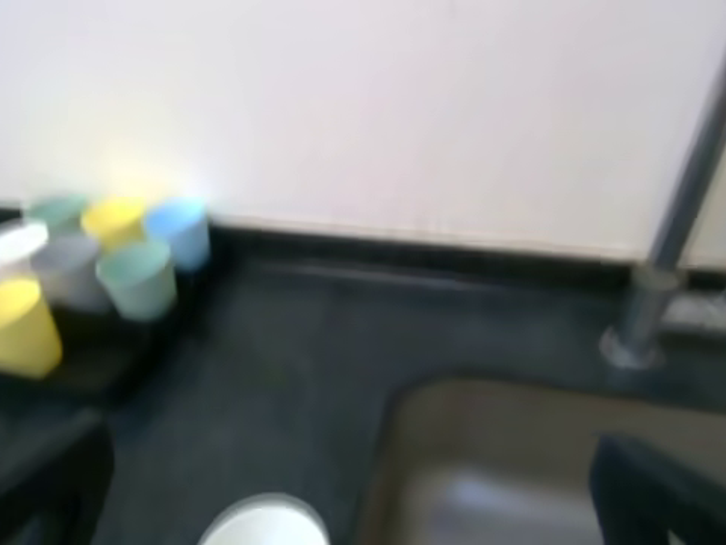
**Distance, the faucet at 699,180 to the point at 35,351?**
Approx. 60.7 cm.

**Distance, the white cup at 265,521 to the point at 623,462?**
Approx. 25.8 cm.

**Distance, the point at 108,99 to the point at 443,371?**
Approx. 50.3 cm.

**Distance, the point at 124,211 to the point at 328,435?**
Approx. 37.8 cm.

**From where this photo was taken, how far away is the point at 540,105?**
Approx. 47.9 cm.

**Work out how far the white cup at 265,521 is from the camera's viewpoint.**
Approx. 29.2 cm.

